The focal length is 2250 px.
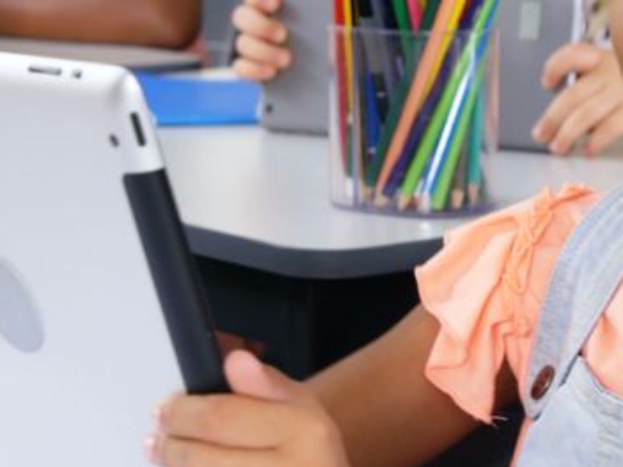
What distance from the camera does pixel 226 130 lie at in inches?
84.5

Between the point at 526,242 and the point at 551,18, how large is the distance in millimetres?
721

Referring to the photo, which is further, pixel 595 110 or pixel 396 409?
pixel 595 110

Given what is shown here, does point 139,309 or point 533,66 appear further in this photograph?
point 533,66

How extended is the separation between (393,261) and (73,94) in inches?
33.4

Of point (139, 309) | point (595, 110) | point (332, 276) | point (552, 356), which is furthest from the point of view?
point (595, 110)

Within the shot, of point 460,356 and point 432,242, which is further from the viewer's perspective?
point 432,242

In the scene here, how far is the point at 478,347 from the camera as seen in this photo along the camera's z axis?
1295mm

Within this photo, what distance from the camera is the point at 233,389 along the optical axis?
871 mm

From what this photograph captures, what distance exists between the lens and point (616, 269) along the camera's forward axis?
125 cm

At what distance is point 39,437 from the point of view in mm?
980

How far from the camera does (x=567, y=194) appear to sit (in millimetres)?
1342

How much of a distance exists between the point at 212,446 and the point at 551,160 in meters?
1.17

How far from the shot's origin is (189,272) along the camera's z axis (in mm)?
832

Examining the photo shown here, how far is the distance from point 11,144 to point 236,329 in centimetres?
87

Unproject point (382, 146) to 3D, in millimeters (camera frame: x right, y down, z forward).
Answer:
(56, -68, 1764)

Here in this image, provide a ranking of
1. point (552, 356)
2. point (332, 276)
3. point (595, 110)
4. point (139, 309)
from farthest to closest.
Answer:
point (595, 110) → point (332, 276) → point (552, 356) → point (139, 309)

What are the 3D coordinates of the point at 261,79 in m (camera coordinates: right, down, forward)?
(-0.05, -0.14, 2.11)

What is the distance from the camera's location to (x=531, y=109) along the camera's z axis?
6.62 feet

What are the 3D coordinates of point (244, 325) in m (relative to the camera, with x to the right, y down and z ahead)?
(-0.05, 0.07, 1.72)

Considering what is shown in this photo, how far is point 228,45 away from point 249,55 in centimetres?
85

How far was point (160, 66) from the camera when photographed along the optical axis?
8.46 feet

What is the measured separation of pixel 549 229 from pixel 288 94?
82 centimetres
